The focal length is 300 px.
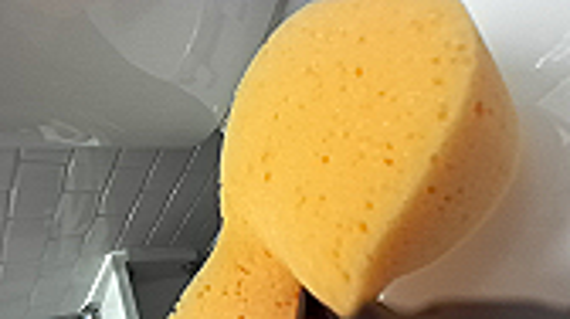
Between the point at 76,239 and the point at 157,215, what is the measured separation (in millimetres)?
193

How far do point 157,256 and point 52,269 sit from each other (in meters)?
0.259

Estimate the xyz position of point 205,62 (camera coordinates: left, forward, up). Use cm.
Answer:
(8.5, 35.0, 11.8)

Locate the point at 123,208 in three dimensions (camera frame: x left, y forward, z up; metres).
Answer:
(0.380, 0.733, -0.115)

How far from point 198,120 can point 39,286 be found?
739 millimetres

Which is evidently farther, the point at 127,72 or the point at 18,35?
the point at 127,72

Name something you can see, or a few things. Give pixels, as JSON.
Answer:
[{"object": "sponge", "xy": [364, 154]}]

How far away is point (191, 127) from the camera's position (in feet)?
1.371

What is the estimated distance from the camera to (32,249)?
2.232 ft

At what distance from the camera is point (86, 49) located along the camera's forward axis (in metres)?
0.277

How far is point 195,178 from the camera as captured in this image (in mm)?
784

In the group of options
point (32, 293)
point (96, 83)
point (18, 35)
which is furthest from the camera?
point (32, 293)

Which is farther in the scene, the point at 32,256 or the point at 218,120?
the point at 32,256

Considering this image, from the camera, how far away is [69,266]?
777mm

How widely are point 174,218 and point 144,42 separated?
2.119 ft

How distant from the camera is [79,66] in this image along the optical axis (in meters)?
0.283

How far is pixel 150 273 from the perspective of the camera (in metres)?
0.915

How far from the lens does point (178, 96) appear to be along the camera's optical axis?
0.364 m
